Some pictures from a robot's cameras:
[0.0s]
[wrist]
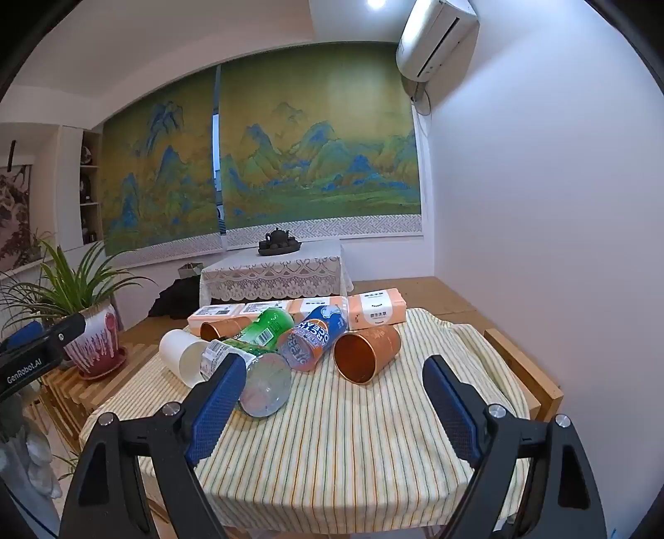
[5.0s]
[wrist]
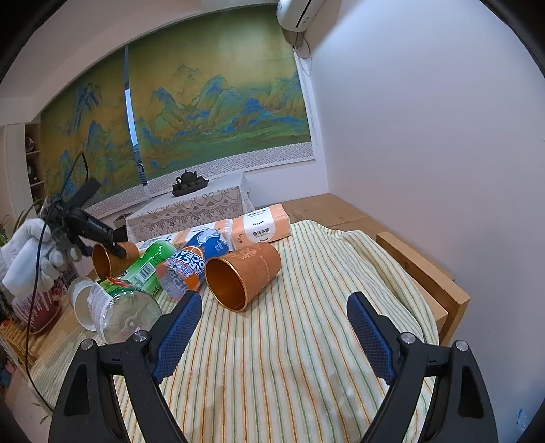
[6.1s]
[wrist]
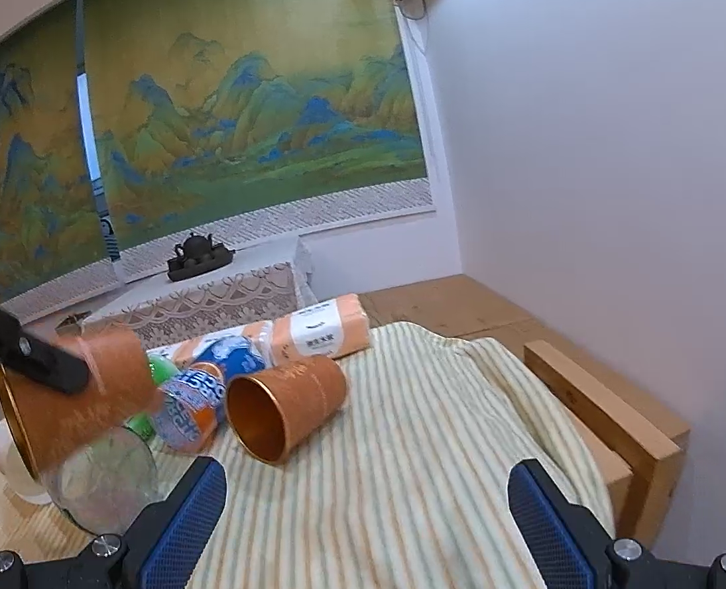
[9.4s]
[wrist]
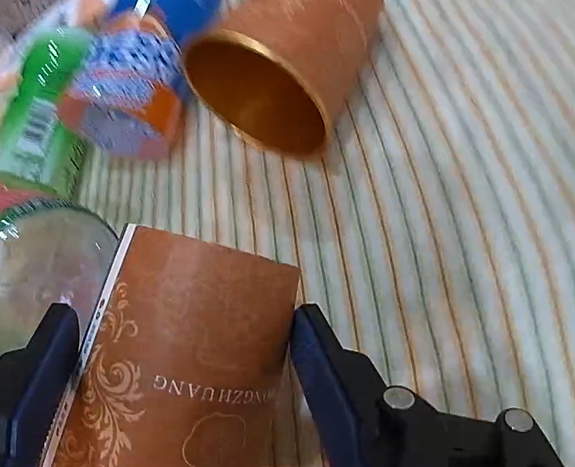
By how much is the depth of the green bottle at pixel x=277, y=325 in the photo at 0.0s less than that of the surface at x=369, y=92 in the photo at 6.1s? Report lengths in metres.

1.25m

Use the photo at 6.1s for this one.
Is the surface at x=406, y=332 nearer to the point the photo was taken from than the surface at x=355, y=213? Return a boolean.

true

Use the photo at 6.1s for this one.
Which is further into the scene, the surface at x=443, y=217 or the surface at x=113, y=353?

the surface at x=443, y=217

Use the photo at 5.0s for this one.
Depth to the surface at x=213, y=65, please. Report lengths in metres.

about 1.25m

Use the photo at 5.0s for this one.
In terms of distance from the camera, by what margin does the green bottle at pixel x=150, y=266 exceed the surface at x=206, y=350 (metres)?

about 0.10m

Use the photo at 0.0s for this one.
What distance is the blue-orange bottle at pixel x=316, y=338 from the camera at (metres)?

about 0.36m

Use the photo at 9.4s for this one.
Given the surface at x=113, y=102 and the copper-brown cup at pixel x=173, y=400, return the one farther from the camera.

the surface at x=113, y=102

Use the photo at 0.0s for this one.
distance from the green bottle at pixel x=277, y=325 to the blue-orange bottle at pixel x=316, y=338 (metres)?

about 0.09m

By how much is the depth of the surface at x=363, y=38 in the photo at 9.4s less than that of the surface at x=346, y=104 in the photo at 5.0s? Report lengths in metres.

0.88m

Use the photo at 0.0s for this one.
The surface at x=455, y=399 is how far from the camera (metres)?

about 0.07m

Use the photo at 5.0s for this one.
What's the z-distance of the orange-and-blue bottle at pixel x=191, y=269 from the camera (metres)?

about 0.27m

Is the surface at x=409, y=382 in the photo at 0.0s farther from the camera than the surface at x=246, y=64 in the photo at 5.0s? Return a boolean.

false

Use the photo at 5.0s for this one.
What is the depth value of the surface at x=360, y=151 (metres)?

about 1.10m

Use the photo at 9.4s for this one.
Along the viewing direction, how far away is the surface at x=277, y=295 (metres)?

about 0.11m

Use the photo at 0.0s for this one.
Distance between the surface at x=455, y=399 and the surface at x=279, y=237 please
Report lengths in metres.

about 1.40m

